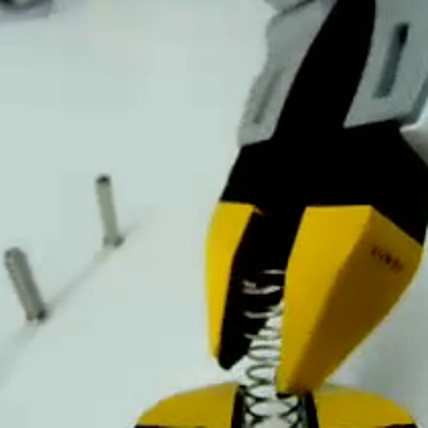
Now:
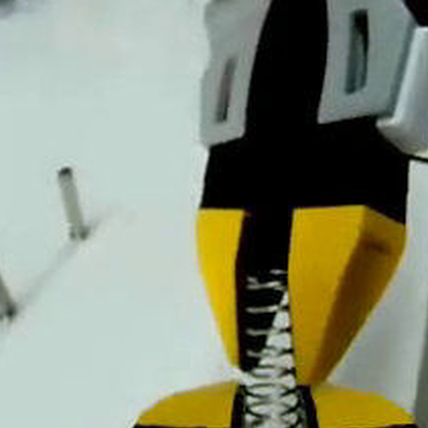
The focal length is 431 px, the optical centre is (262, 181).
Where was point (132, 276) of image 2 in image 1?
[163, 285]
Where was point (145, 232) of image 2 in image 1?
[177, 242]
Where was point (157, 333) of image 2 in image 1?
[185, 342]
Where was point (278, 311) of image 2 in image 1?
moved
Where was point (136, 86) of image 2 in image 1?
[173, 95]
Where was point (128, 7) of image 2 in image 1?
[165, 15]
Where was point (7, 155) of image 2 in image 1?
[42, 158]
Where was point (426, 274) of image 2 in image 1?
out of view
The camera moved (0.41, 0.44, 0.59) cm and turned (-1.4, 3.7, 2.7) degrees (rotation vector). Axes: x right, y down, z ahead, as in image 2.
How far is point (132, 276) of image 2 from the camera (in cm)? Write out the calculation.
In image 1: (163, 285)
Lens distortion: too large to triangulate
Depth ≈ 27.2 cm
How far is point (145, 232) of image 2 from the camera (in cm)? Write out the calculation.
In image 1: (177, 242)
Lens distortion: too large to triangulate
Depth ≈ 30.8 cm
